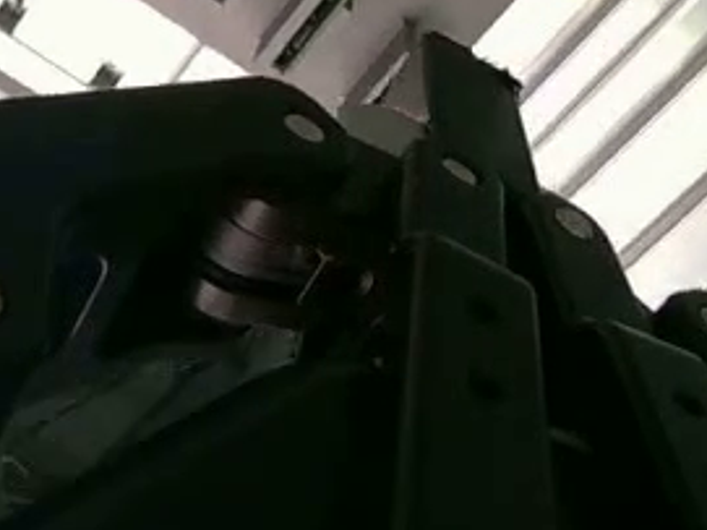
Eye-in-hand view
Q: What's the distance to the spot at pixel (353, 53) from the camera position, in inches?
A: 13.8 inches, roughly.
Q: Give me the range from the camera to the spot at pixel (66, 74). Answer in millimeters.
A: It's about 370 millimeters away.
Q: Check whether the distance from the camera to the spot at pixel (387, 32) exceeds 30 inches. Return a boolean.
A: False
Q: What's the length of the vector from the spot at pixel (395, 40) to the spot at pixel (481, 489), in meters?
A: The distance is about 0.282 meters.
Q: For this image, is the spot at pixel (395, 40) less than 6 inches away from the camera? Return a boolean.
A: False
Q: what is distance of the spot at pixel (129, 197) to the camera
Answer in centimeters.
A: Roughly 9.9 centimeters from the viewpoint.
